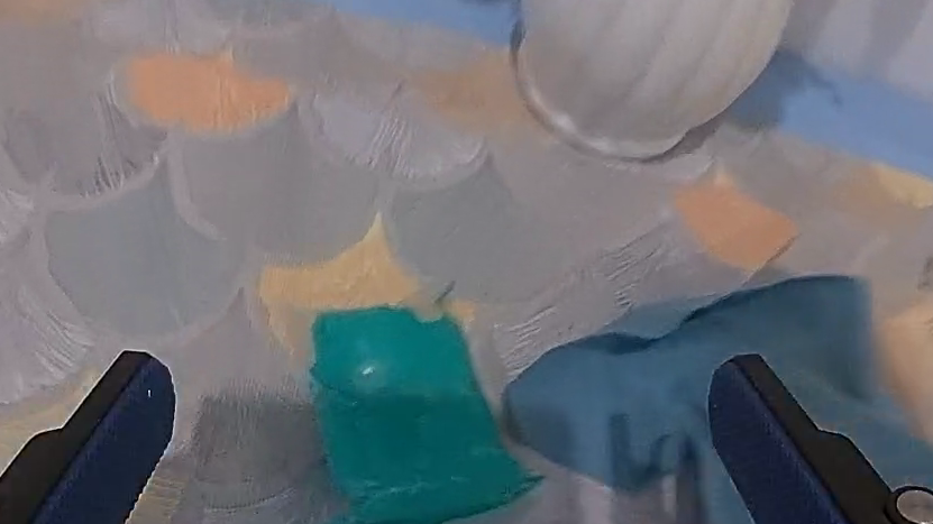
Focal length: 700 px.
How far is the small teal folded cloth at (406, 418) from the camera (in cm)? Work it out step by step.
True size: about 3.7 cm
Endpoints: (318, 427), (491, 411)
Size in pixels = sqrt((491 - 318)^2 + (427 - 411)^2) = 174 px
Depth = focal length * true size / size in pixels = 700 * 3.7 / 174 = 14.9 cm
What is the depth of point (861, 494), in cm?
6.6
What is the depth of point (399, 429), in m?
0.136
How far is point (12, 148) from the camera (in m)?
0.182
